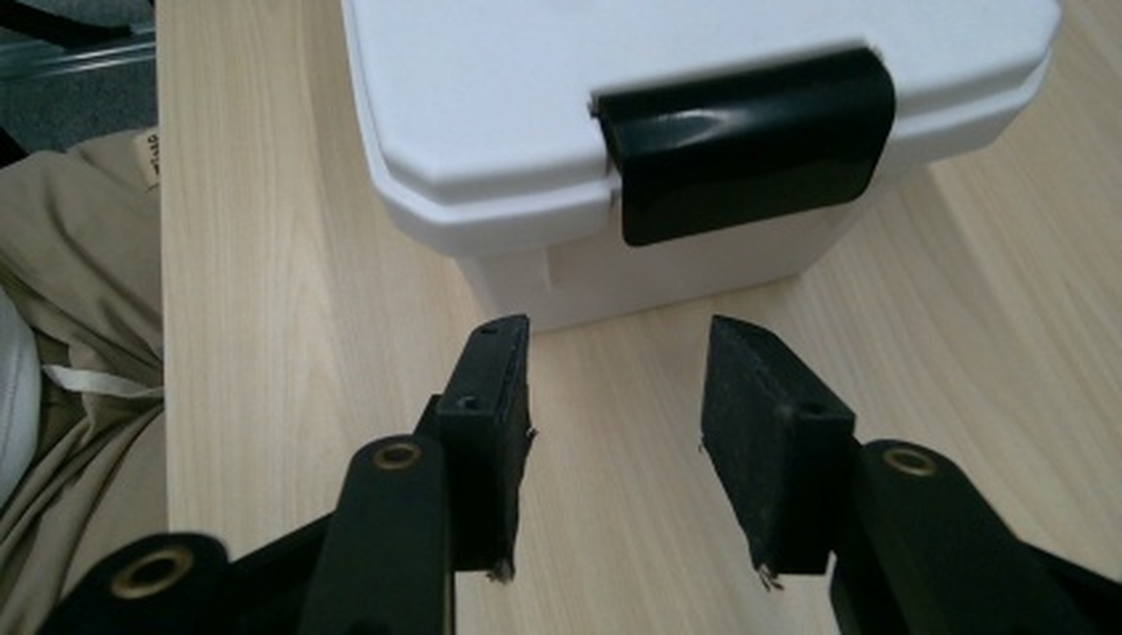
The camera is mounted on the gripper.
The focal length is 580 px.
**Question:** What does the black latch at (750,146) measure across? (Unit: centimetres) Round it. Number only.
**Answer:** 4

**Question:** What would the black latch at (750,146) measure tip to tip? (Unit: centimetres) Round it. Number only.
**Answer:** 7

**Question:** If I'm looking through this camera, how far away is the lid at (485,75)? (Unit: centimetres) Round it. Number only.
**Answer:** 14

